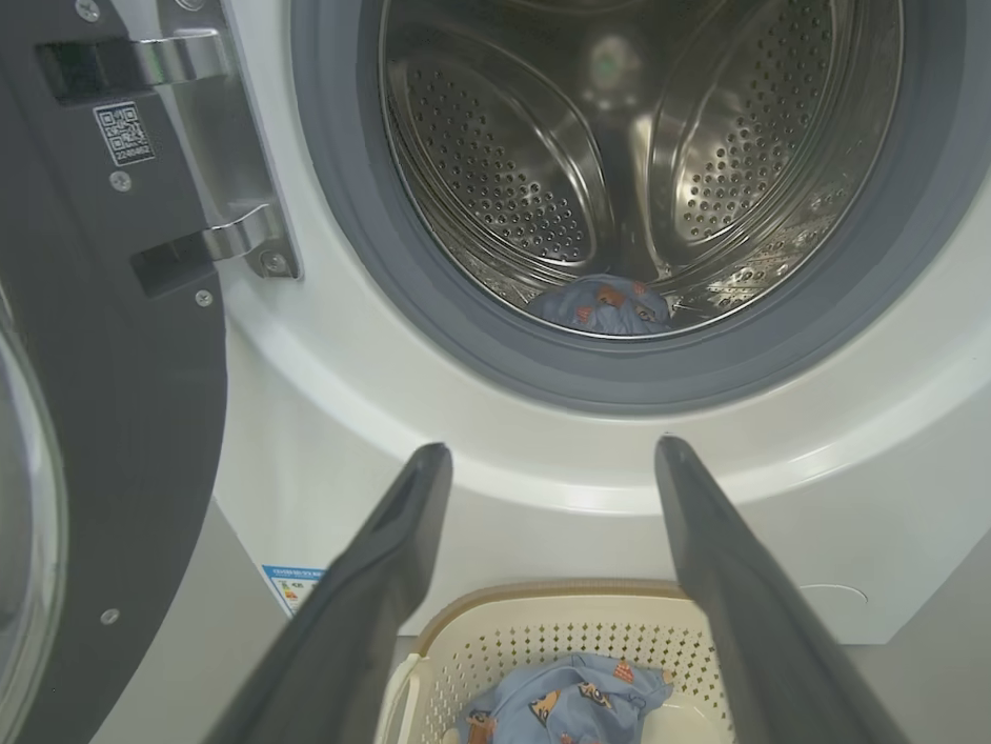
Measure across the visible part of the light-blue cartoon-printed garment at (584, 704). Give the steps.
True size ≈ 15.5 cm
Endpoints: (470, 704), (661, 704)
Size in pixels = 661 − 470 = 191 px
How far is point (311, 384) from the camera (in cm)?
29.5
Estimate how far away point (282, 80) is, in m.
0.21
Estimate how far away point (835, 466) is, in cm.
33.3
